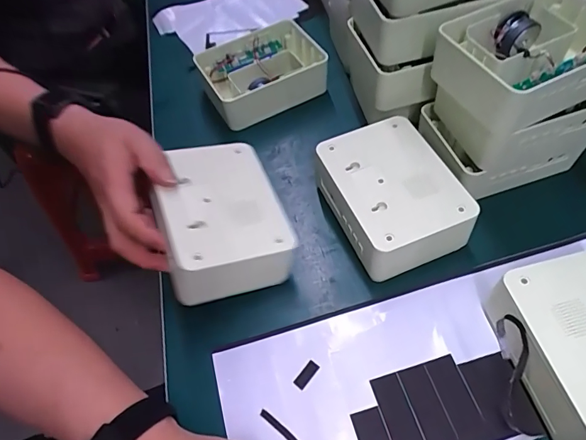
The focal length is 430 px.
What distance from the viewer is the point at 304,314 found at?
390 mm

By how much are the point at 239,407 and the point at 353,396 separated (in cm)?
9.3

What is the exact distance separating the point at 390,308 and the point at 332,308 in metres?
0.052

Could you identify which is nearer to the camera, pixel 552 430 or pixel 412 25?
pixel 552 430

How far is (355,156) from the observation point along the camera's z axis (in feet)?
1.370

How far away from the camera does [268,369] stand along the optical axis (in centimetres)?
37.0

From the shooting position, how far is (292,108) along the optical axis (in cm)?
54.6

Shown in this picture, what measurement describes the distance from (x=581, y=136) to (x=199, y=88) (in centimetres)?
43.4

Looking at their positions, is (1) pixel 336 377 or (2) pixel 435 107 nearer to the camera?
(1) pixel 336 377

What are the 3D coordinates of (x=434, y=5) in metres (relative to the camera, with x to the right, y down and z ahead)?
(0.131, -0.199, 0.404)

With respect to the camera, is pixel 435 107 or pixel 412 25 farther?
pixel 435 107

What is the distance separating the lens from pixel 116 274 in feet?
3.940

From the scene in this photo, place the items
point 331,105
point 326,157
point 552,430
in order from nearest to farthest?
1. point 552,430
2. point 326,157
3. point 331,105

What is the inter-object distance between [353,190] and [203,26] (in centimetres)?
45.4

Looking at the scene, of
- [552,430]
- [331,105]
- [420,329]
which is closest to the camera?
[552,430]

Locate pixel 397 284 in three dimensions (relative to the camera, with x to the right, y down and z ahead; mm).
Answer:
(98, 60, 405)

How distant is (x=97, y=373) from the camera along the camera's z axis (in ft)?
1.068

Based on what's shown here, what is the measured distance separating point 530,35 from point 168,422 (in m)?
0.448

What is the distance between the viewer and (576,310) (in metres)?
0.325

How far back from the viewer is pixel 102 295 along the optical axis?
1225mm

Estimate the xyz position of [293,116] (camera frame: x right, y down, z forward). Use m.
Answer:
(0.000, -0.131, 0.550)

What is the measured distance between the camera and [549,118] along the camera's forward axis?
14.87 inches

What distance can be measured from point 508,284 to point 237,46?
0.411 m
